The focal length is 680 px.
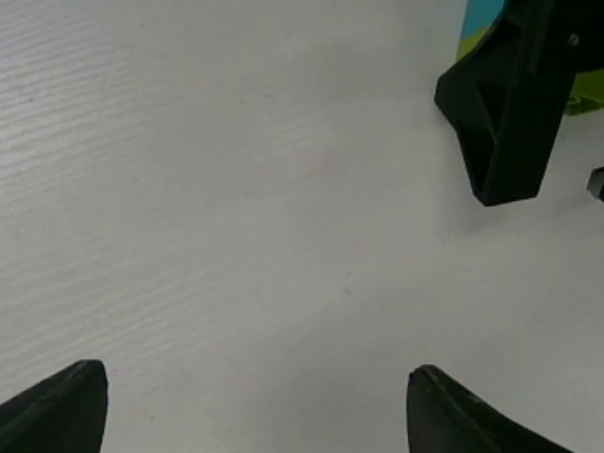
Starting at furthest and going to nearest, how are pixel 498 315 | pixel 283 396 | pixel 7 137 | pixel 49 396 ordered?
pixel 498 315 → pixel 283 396 → pixel 7 137 → pixel 49 396

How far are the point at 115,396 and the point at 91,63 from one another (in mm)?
136

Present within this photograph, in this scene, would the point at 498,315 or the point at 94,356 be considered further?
the point at 498,315

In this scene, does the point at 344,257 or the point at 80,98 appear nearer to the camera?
the point at 80,98

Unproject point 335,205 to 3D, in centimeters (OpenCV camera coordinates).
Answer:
(1.4, -0.8, 30.0)

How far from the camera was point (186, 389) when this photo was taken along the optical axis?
283 millimetres

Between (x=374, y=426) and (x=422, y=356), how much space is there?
0.127 feet

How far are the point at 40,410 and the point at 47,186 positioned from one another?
0.589ft

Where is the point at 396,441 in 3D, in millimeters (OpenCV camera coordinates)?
(44, 99, 306)

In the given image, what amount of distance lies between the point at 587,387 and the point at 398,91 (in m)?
0.170

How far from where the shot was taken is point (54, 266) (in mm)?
271

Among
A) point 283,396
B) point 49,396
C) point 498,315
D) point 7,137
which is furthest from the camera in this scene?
point 498,315

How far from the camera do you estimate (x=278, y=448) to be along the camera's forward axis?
0.292 m

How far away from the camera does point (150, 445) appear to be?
27.9 cm

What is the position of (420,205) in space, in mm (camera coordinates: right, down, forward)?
(53, -9, 309)

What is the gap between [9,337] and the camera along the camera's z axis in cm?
26.6

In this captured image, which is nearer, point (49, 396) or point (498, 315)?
point (49, 396)

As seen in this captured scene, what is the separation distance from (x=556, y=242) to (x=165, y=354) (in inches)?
7.43

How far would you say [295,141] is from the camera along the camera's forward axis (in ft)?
0.969

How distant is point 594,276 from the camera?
0.330 meters

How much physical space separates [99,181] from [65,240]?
0.091 ft

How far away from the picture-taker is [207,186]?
286mm

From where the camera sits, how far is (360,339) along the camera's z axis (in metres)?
0.302
